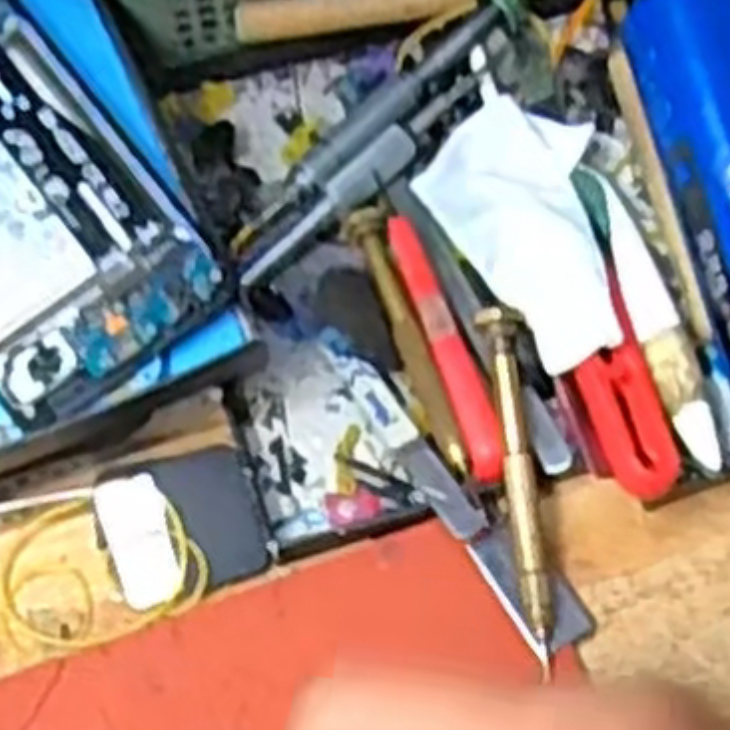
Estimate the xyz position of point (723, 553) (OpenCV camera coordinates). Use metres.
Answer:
(0.102, 0.054, 0.400)

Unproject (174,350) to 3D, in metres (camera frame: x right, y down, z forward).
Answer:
(-0.052, -0.004, 0.399)

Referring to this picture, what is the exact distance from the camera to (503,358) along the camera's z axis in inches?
15.77

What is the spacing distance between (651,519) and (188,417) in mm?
139

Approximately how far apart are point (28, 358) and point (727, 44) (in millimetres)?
210

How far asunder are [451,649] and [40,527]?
4.95 inches

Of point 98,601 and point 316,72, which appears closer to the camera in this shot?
point 98,601

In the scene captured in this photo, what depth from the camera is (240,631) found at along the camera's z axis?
0.395 m

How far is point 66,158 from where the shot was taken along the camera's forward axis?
412 mm

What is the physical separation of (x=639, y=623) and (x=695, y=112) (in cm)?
14.2

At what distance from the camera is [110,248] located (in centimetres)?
40.1

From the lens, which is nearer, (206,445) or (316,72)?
(206,445)

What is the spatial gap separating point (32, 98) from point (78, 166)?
2.6 cm

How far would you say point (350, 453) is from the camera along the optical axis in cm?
42.2

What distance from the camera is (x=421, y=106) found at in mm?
457

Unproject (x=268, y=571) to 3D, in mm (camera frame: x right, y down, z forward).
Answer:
(-27, 59, 406)

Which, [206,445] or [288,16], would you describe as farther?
[288,16]

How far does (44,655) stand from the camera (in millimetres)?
400

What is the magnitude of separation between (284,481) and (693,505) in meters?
0.119

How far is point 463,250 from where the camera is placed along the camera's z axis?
428 mm

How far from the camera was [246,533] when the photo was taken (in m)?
0.408
